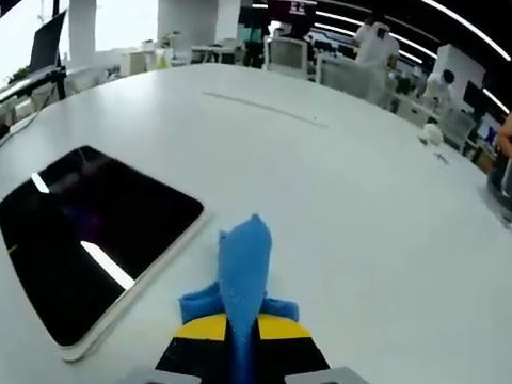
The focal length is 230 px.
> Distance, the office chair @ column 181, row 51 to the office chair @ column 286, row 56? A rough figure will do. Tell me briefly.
Somewhere around 2023 mm.
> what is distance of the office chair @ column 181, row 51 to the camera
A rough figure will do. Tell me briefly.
Maybe 2826 mm.
